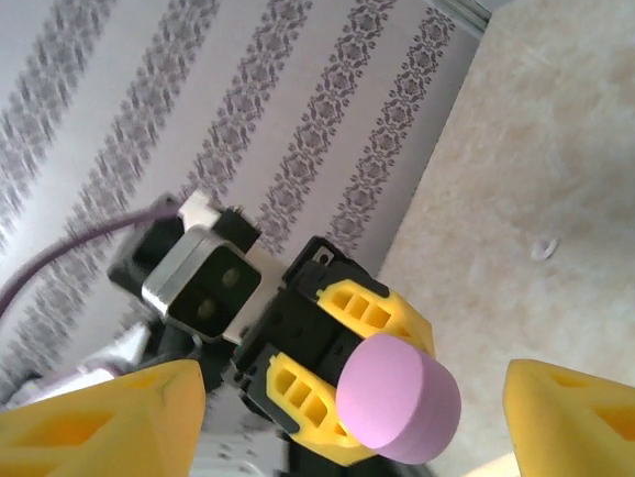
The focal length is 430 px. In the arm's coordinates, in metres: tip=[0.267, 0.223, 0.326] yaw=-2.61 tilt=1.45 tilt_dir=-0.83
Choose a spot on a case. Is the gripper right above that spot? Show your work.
Case: pixel (398, 397)
Going straight down, the gripper lands: right of the image
Error right in the image ≈ -0.042 m
Error up in the image ≈ 0.027 m
Image right, in the arm's axes = (cos(yaw), sin(yaw)) = (cos(-2.61), sin(-2.61)) = (-0.862, -0.507)
Image up, in the arm's axes = (-sin(yaw), cos(yaw)) = (0.507, -0.862)
Move = error right × image right + error up × image up = -0.042 × (-0.862, -0.507) + 0.027 × (0.507, -0.862) = (0.050, -0.002) m
New position = tip + move = (0.267, 0.223) + (0.050, -0.002) = (0.317, 0.221) m
Distance to move = √(0.050² + (-0.002)²) = 0.050 m
Lined up (within 0.02 m)? 0.050 ≥ 0.02, so no
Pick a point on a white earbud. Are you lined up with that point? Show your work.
White earbud: pixel (543, 247)
Going straight down, the gripper lands: right of the image
Error right in the image ≈ -0.099 m
Error up in the image ≈ 0.295 m
Image right, in the arm's axes = (cos(yaw), sin(yaw)) = (cos(-2.61), sin(-2.61)) = (-0.862, -0.507)
Image up, in the arm's axes = (-sin(yaw), cos(yaw)) = (0.507, -0.862)
Move = error right × image right + error up × image up = -0.099 × (-0.862, -0.507) + 0.295 × (0.507, -0.862) = (0.235, -0.204) m
New position = tip + move = (0.267, 0.223) + (0.235, -0.204) = (0.502, 0.019) m
Distance to move = √(0.235² + (-0.204)²) = 0.311 m
Lined up (within 0.02 m)? 0.311 ≥ 0.02, so no
